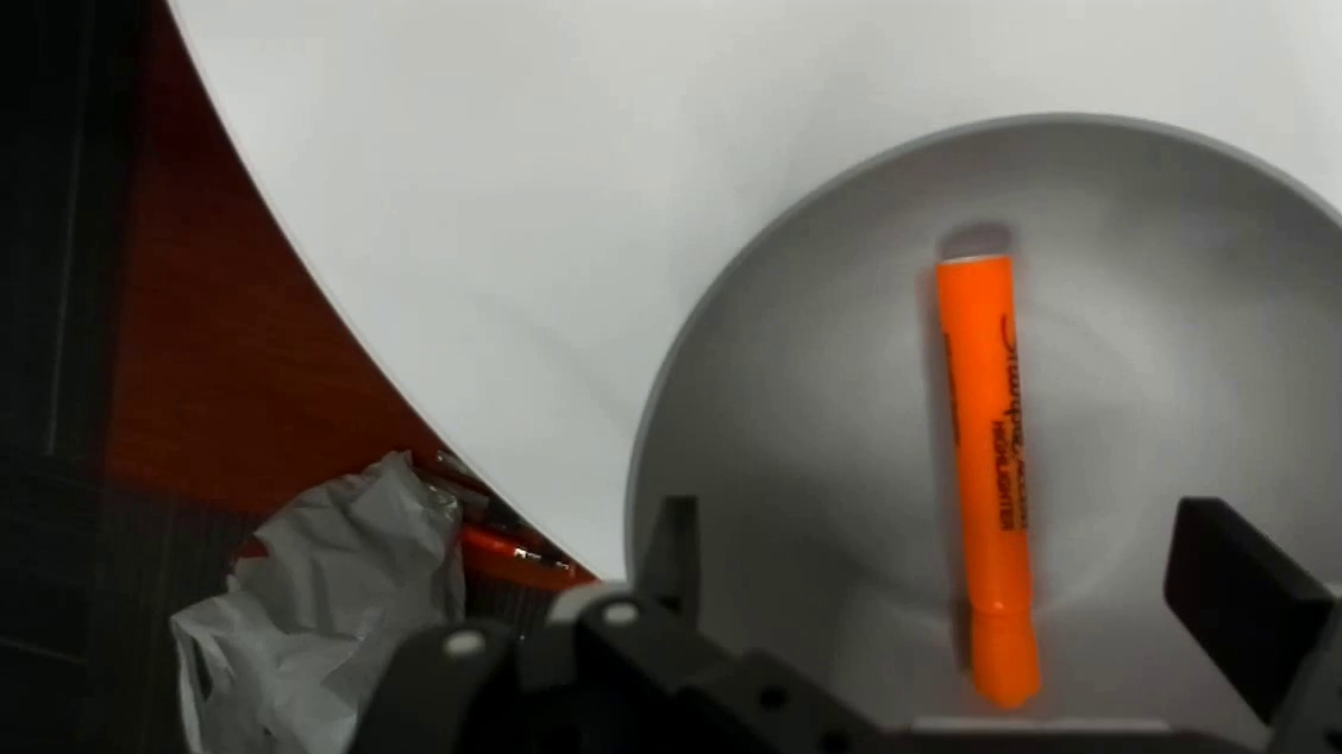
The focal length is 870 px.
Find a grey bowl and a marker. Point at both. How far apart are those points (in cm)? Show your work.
Grey bowl: pixel (1286, 382), depth ≈ 20.3 cm
Marker: pixel (990, 464), depth ≈ 20.1 cm
Gap across the image ≈ 7.2 cm
Depth gap = 20.3 - 20.1 = 0.2 cm
Distance = √(gap across the image² + depth gap²) = √(7.2² + 0.2²) = 7.2 cm
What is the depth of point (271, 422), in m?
1.030
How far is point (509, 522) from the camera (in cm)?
106.1
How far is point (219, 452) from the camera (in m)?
1.039
